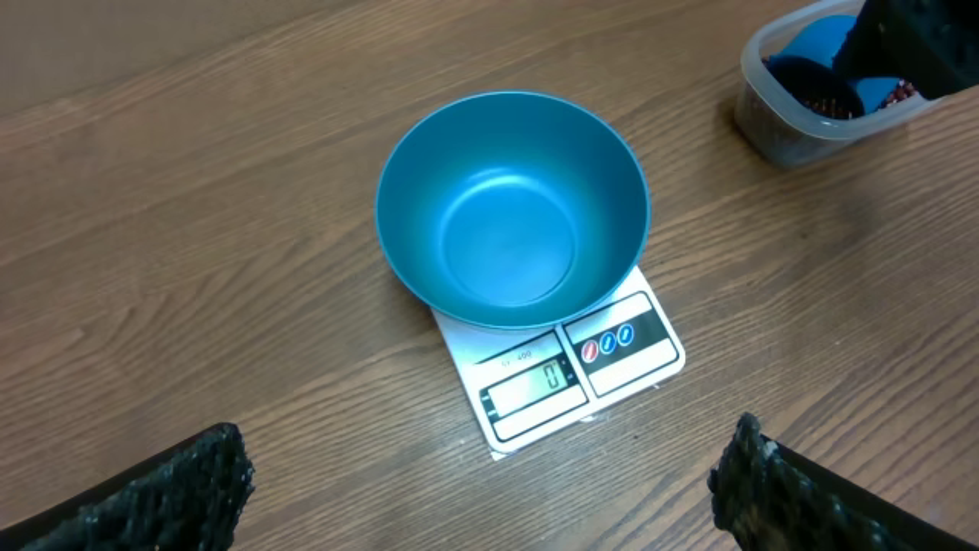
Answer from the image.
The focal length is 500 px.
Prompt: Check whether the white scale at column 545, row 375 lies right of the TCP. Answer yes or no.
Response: yes

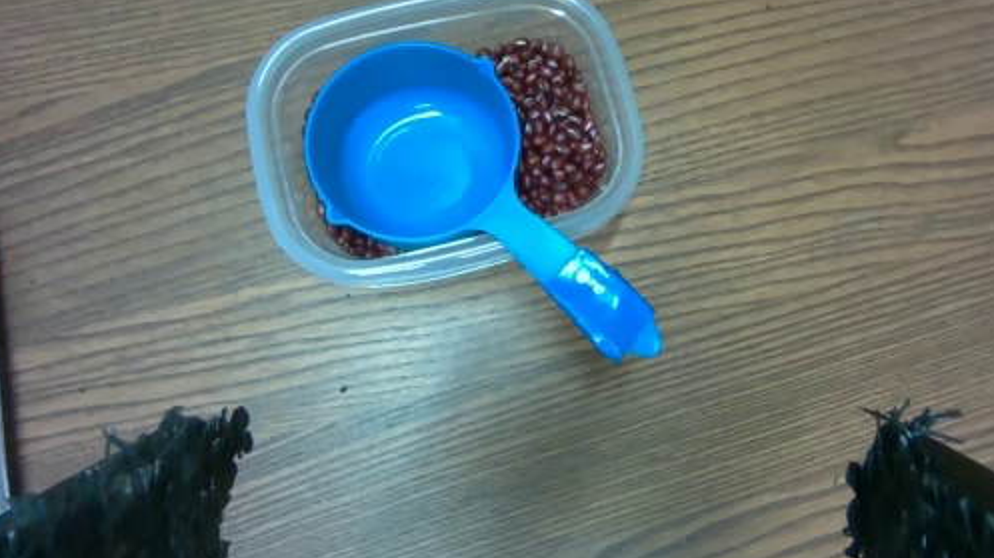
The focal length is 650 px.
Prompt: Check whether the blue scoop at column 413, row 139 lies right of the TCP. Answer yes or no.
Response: no

